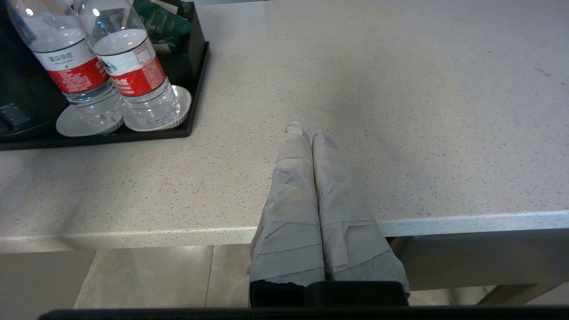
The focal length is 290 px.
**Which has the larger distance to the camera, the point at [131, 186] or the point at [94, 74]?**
point at [94, 74]

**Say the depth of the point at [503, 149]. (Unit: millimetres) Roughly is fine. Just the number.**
323

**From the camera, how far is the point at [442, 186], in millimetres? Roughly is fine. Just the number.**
297

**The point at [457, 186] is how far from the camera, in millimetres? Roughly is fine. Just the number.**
296

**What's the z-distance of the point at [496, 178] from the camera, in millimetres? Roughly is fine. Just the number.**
300

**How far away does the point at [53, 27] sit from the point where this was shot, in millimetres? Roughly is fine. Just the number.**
313

